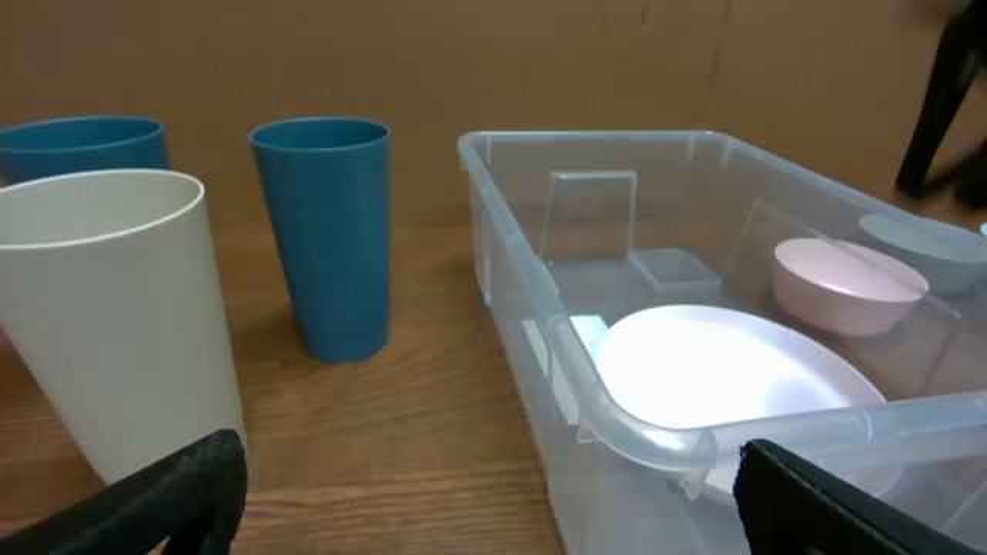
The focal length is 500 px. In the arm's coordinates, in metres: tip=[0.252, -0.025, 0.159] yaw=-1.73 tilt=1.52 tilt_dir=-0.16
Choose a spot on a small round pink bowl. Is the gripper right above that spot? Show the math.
Small round pink bowl: at (848, 298)
Spot straight below the gripper: below the picture
Offset right in the picture ≈ 0.262 m
Offset up in the picture ≈ 0.246 m
Picture right, in the arm's axes = (cos(yaw), sin(yaw)) = (cos(-1.73), sin(-1.73)) = (-0.159, -0.987)
Picture up, in the arm's axes = (-sin(yaw), cos(yaw)) = (0.987, -0.159)
Move = offset right × picture right + offset up × picture up = 0.262 × (-0.159, -0.987) + 0.246 × (0.987, -0.159) = (0.201, -0.298) m
Target = tip + move = (0.252, -0.025) + (0.201, -0.298) = (0.453, -0.323) m
Length of the move = √(0.201² + (-0.298)²) = 0.359 m
Lined up (within 0.02 m)? 0.359 ≥ 0.02, so no
